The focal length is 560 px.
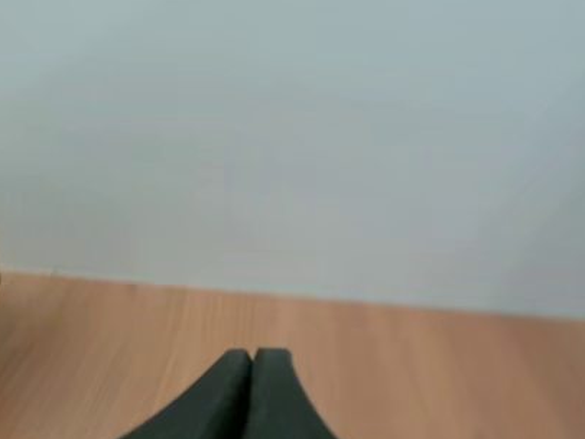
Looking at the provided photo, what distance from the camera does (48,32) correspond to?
0.430m

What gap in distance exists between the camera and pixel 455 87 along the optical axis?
1.467 feet

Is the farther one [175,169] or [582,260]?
[582,260]

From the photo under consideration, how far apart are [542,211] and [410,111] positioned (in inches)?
6.11

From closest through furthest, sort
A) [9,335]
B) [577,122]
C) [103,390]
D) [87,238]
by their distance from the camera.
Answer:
[103,390], [9,335], [577,122], [87,238]

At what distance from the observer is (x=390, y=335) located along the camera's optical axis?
1.577 feet

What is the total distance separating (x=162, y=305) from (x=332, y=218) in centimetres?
16.6

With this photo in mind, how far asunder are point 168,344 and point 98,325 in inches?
2.39

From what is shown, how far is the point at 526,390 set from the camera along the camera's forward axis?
1.405 feet

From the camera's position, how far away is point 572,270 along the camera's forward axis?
0.516m

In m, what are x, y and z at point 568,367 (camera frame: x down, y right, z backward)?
(0.126, 0.234, -0.462)

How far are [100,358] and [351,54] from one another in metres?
0.299

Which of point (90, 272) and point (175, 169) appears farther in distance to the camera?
point (90, 272)

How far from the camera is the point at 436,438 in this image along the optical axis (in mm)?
372

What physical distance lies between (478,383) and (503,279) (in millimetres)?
126

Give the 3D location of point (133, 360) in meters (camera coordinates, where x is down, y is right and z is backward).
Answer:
(0.104, -0.117, -0.418)

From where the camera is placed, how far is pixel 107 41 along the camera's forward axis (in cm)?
43.3

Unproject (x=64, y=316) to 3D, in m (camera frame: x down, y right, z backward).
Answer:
(0.079, -0.184, -0.460)

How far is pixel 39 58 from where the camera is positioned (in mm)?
439

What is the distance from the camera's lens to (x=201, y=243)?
1.651 ft

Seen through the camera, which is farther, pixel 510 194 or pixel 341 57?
pixel 510 194

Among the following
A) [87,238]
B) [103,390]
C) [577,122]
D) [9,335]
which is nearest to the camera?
[103,390]

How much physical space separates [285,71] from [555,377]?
331 millimetres
